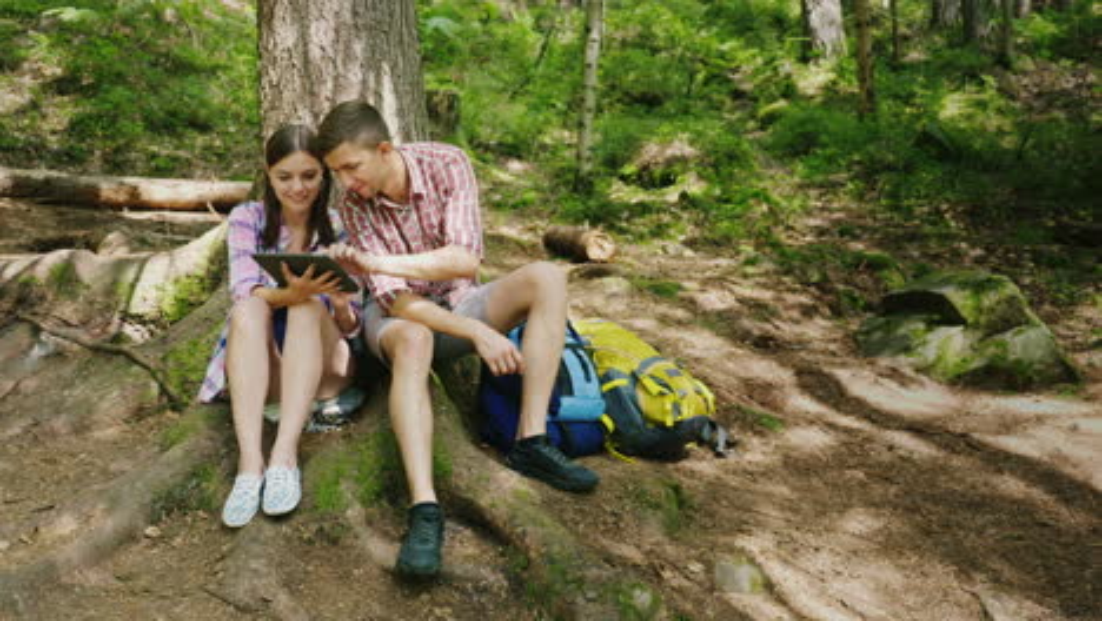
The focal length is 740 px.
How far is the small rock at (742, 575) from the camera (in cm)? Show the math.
Edge pixels: (713, 578), (764, 578)
Real size ≈ 19.1 cm
Apparent size = 764 − 713 = 51 px
Depth = focal length × real size / apparent size = 740 × 19.1 / 51 = 277.1 cm
